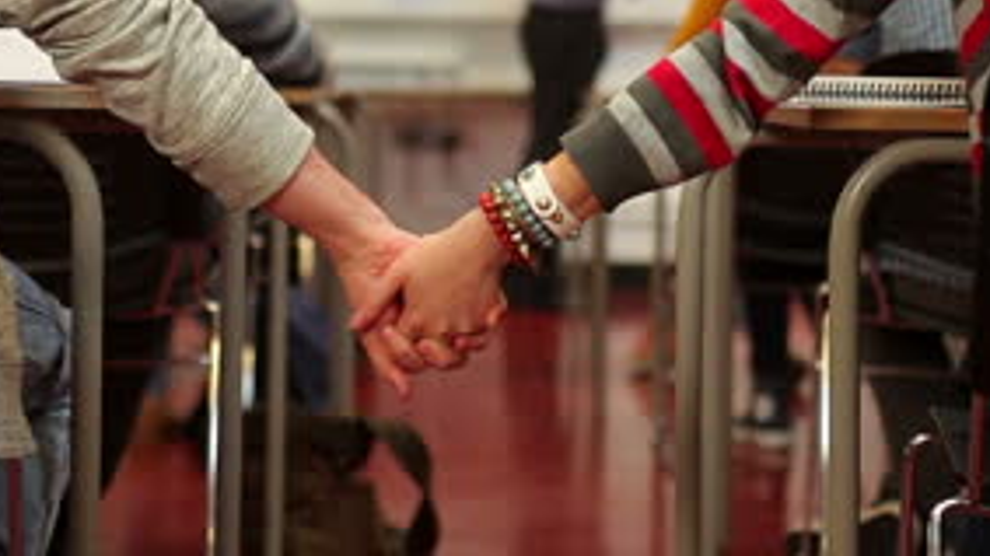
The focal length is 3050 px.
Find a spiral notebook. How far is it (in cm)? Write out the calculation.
Position in the image: (883, 92)
Edge pixels: (788, 103), (967, 92)
Apparent size = sqrt((967 - 788)^2 + (103 - 92)^2) = 179 px
Actual size ≈ 19.8 cm
Distance from the camera = focal length * actual size / apparent size = 3050 * 19.8 / 179 = 337.4 cm
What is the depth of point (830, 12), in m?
2.93
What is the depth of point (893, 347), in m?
4.04
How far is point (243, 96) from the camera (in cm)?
307.3
